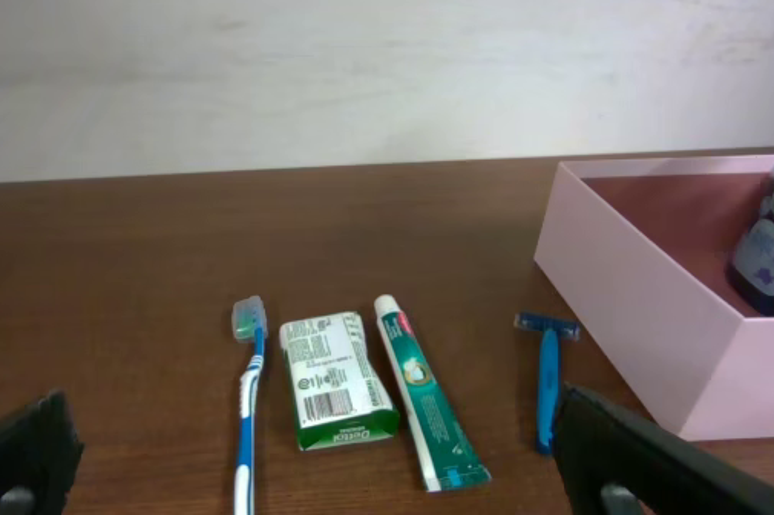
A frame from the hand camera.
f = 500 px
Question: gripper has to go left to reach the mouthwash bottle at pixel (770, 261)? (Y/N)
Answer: N

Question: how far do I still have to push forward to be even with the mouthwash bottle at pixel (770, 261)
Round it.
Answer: 10 in

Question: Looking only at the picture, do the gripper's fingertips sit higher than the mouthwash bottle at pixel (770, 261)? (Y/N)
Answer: N

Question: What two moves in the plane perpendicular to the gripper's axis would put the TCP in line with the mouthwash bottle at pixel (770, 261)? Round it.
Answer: 13 in right, 4 in down

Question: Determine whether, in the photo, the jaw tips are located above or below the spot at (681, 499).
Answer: above

